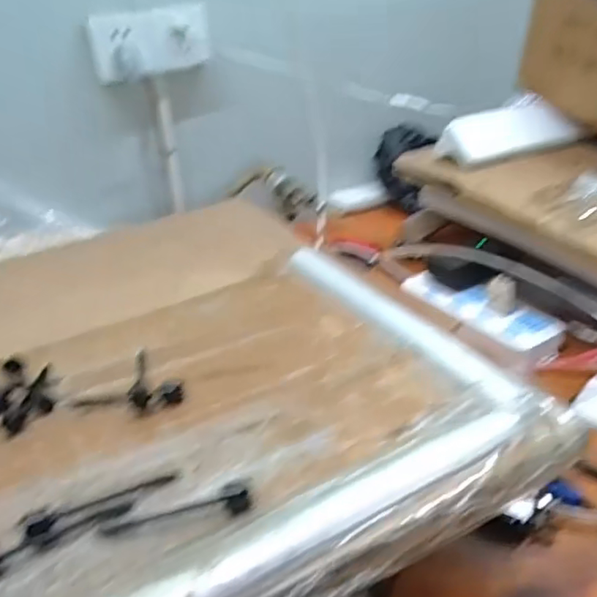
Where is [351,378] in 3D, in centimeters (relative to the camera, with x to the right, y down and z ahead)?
(3.9, 5.9, 42.2)

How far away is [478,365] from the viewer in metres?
0.401

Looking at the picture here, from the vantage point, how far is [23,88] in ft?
3.488

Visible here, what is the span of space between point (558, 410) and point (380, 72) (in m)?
0.864

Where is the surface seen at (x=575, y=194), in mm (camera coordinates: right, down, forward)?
(327, -123, 670)

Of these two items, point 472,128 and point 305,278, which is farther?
point 472,128

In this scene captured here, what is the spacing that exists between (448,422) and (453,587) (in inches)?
5.64

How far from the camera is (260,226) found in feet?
2.409

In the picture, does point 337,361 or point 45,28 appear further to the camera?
point 45,28

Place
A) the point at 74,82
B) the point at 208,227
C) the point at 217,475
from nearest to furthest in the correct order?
the point at 217,475 → the point at 208,227 → the point at 74,82

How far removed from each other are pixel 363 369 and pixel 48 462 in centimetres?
22.6

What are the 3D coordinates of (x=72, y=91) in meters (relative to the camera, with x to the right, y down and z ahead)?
(-0.450, -0.410, 1.133)

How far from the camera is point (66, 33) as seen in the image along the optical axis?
107.7 cm

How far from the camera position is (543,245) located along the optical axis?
64.1 centimetres

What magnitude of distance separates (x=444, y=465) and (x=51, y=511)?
22.8 cm

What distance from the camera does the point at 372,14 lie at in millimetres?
1030

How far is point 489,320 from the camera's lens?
664 mm

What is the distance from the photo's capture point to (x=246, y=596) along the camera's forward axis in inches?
10.69

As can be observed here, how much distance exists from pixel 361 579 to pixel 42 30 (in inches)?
43.74

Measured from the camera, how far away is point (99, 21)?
0.811 meters

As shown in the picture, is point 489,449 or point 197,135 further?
point 197,135

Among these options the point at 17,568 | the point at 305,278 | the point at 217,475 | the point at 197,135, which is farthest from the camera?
the point at 197,135

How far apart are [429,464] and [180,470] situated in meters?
0.151
